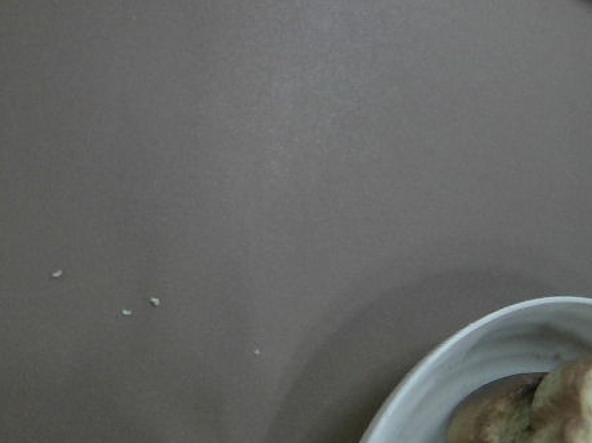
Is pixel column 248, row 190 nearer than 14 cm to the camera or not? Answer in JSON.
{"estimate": false}
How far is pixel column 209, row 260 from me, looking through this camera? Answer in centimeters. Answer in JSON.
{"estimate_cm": 19.1}
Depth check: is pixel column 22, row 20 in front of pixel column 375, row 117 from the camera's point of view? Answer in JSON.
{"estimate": true}
